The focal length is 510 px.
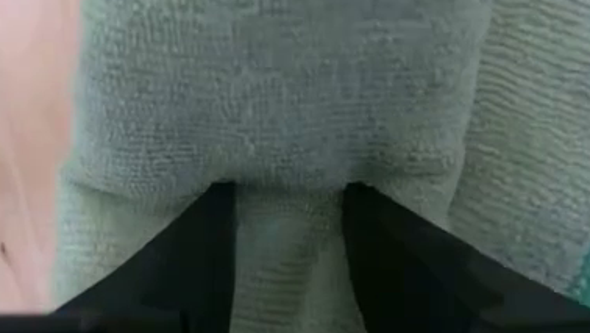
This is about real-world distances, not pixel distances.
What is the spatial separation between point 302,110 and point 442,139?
0.028m

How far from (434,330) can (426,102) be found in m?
0.043

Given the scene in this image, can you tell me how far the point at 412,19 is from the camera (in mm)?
91

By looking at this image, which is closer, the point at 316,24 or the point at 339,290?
the point at 316,24

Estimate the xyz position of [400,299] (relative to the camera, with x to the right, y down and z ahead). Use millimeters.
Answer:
(16, 21, 84)

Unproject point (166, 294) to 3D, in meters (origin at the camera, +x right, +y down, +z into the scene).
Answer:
(-0.015, 0.015, 0.060)

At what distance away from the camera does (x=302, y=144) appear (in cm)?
10.1

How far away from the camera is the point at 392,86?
0.096 m

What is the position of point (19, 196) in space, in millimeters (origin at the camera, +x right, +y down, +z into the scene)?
(-87, 10, 156)

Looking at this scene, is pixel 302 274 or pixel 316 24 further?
pixel 302 274

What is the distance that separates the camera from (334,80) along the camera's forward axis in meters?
0.096

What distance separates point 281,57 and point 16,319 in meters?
0.068

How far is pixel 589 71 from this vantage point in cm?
9.5

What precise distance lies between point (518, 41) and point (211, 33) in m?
0.058

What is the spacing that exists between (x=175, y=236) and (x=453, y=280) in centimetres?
3.9

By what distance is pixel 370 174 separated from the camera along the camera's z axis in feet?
0.343

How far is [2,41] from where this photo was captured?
0.491 feet

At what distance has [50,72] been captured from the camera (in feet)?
0.474

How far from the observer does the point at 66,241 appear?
0.367 feet

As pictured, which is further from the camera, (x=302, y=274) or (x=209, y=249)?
(x=302, y=274)
